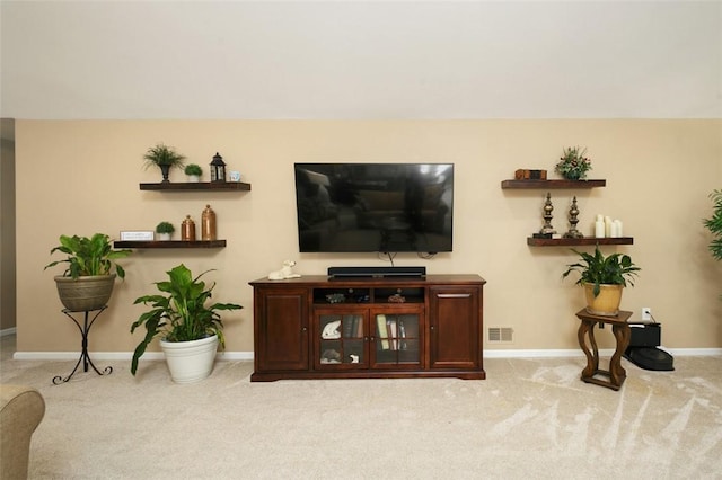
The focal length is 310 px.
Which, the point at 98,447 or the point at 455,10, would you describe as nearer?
the point at 98,447

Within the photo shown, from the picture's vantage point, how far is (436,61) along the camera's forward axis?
2.56m

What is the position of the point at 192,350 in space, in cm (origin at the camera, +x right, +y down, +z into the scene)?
(-134, 88, 247)

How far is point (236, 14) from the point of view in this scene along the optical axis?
2303 millimetres

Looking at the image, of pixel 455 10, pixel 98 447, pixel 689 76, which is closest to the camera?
pixel 98 447

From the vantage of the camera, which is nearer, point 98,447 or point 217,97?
point 98,447

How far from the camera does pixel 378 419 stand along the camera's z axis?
1999 mm

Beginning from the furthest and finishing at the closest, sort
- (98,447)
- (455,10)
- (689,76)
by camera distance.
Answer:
1. (689,76)
2. (455,10)
3. (98,447)

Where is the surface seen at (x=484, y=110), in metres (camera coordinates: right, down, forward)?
(1.16, -1.22, 2.94)

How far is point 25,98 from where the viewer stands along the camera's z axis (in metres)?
2.85

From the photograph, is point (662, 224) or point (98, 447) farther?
point (662, 224)

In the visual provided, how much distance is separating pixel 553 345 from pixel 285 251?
9.00ft

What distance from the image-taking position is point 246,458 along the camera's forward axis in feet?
5.51

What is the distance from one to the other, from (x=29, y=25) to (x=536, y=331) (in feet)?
16.3

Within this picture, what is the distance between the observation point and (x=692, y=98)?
2.85 m

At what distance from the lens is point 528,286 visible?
3.03 meters

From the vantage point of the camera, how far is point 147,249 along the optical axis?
307 centimetres

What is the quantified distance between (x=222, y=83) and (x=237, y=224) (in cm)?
126

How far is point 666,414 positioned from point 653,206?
1.95 metres

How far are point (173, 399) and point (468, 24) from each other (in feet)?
11.6

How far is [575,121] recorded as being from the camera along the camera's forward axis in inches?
118

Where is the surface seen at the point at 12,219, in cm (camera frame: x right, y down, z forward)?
(-418, -25, 375)

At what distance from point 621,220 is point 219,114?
399cm
